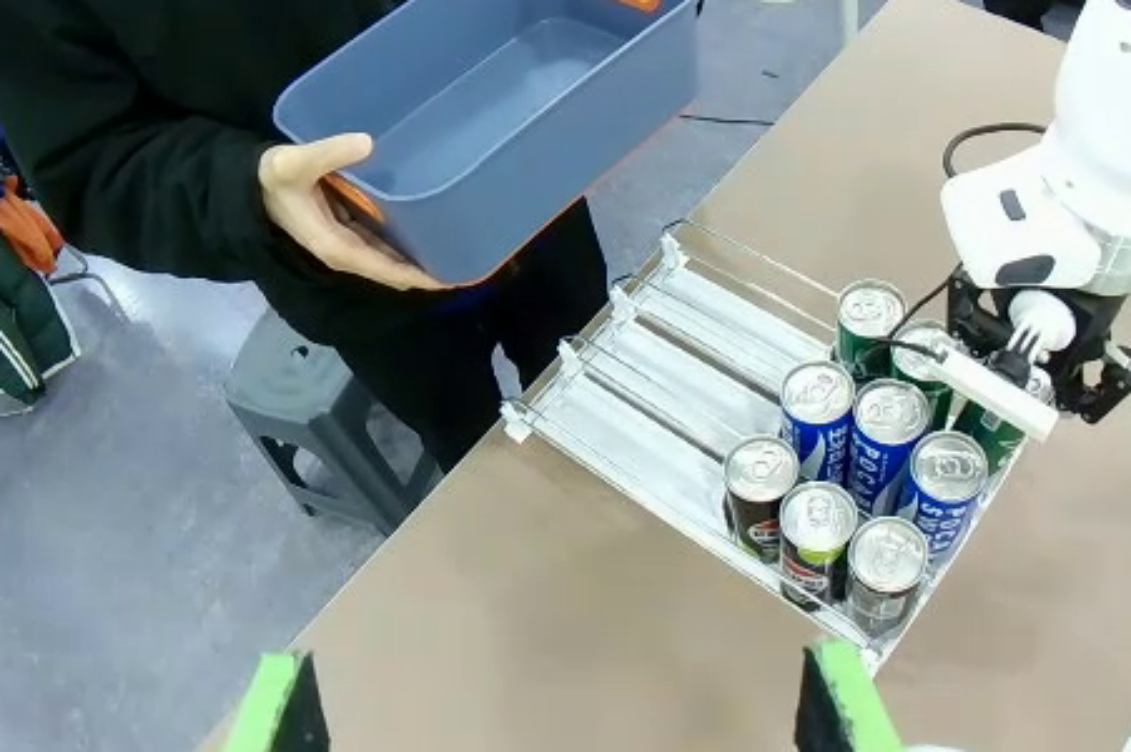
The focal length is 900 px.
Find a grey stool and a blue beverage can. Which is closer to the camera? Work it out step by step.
Grey stool: pixel (294, 394), depth ≈ 148.7 cm
Blue beverage can: pixel (818, 389), depth ≈ 60.1 cm
Depths: 60.1 < 148.7
Closer: blue beverage can
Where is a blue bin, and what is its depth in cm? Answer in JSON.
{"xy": [535, 63], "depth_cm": 69.0}
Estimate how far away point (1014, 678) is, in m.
0.591
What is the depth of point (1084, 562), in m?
0.620
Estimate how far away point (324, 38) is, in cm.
65.2
